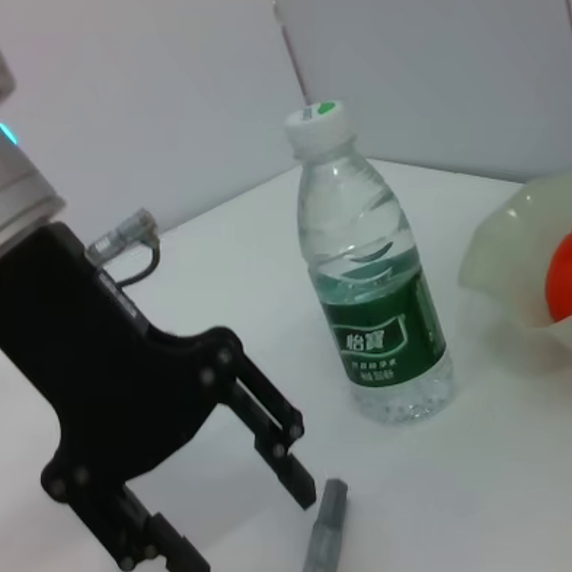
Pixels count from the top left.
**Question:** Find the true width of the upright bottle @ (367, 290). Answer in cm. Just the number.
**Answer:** 5.9

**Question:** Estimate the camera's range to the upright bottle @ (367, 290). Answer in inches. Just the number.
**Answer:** 17.8

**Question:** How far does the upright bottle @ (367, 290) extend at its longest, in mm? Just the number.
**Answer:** 179

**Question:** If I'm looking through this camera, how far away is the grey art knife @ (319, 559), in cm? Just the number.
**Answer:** 40.3

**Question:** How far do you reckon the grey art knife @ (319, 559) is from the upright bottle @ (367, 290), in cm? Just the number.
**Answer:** 13.3

